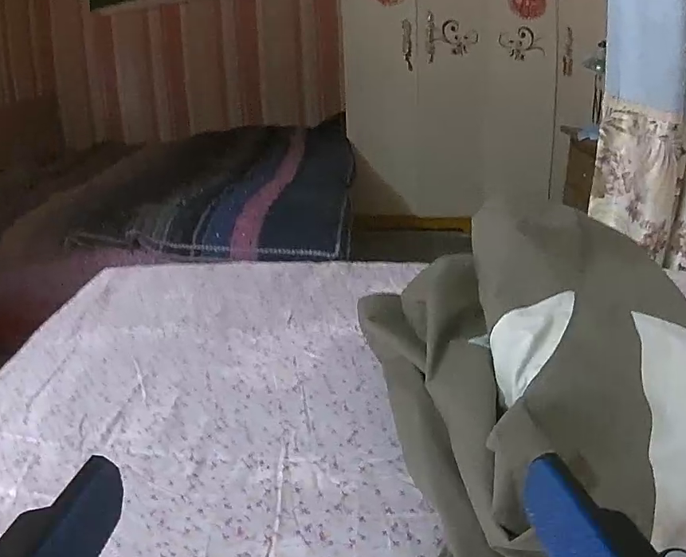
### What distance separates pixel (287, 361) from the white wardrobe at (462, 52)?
245.6 centimeters

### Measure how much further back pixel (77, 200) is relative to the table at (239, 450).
143.9 centimeters

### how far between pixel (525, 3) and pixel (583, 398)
271.4 centimeters

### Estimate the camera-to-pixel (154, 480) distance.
31.6 centimeters

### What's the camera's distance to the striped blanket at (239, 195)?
165.3 centimeters

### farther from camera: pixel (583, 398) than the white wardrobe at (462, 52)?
No

